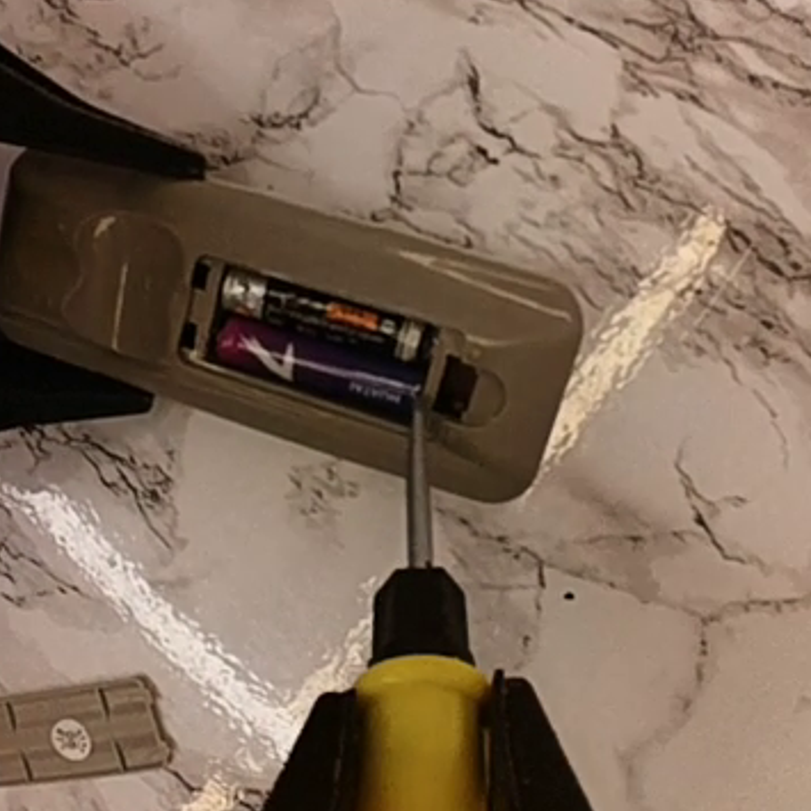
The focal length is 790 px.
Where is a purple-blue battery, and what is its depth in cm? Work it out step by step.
Pixel: (339, 373)
Opposite edges: (215, 338), (415, 395)
Size in the image = √((415 − 215)² + (395 − 338)²) = 208 px
True size ≈ 4.2 cm
Depth = focal length × true size / size in the image = 790 × 4.2 / 208 = 16.0 cm
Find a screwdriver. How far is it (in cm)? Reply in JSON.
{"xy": [421, 693], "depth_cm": 8.6}
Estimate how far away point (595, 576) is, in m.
0.166
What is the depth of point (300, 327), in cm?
15.5
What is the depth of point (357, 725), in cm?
8.6
